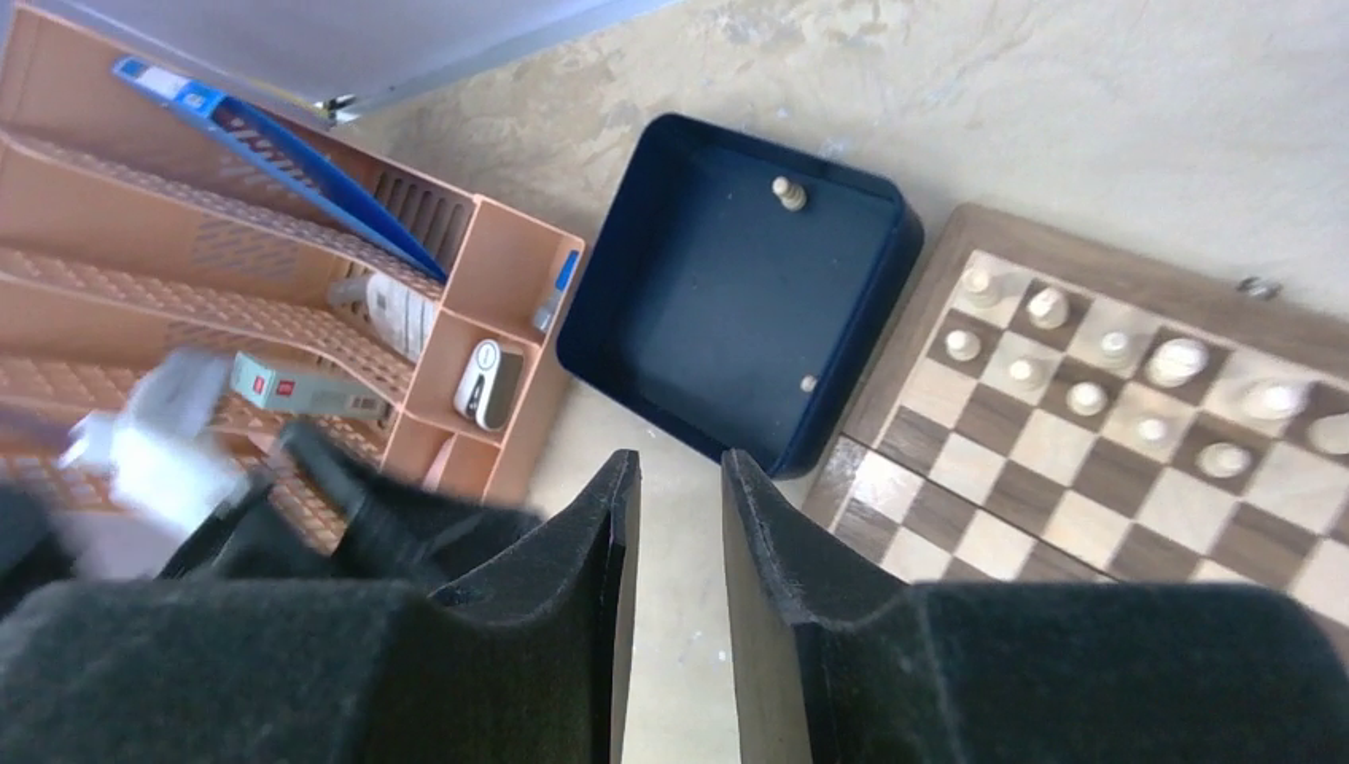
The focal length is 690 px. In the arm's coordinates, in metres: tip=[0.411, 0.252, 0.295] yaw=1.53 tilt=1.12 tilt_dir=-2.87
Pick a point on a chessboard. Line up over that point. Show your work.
Chessboard: at (1093, 436)
Where the gripper would land: (945, 473)
Error right in the picture: about 0.069 m
Error up in the picture: about 0.017 m
Picture right, in the arm's axes = (cos(yaw), sin(yaw)) = (cos(1.53), sin(1.53)) = (0.041, 0.999)
Picture up, in the arm's axes = (-sin(yaw), cos(yaw)) = (-0.999, 0.041)
Move = error right * picture right + error up * picture up = 0.069 * (0.041, 0.999) + 0.017 * (-0.999, 0.041) = (-0.014, 0.070) m
New position = tip + move = (0.411, 0.252) + (-0.014, 0.070) = (0.397, 0.322) m
Distance to move = sqrt((-0.014)^2 + 0.070^2) = 0.071 m
Lined up to begin with (within 0.02 m)? 0.071 >= 0.02, so no
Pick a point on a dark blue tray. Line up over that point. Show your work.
Dark blue tray: at (737, 293)
Where the gripper would land: (945, 473)
Error right in the picture: about -0.133 m
Error up in the picture: about 0.122 m
Picture right, in the arm's axes = (cos(yaw), sin(yaw)) = (cos(1.53), sin(1.53)) = (0.041, 0.999)
Picture up, in the arm's axes = (-sin(yaw), cos(yaw)) = (-0.999, 0.041)
Move = error right * picture right + error up * picture up = -0.133 * (0.041, 0.999) + 0.122 * (-0.999, 0.041) = (-0.127, -0.128) m
New position = tip + move = (0.411, 0.252) + (-0.127, -0.128) = (0.284, 0.124) m
Distance to move = sqrt((-0.127)^2 + (-0.128)^2) = 0.180 m
Lined up to begin with (within 0.02 m)? 0.180 >= 0.02, so no
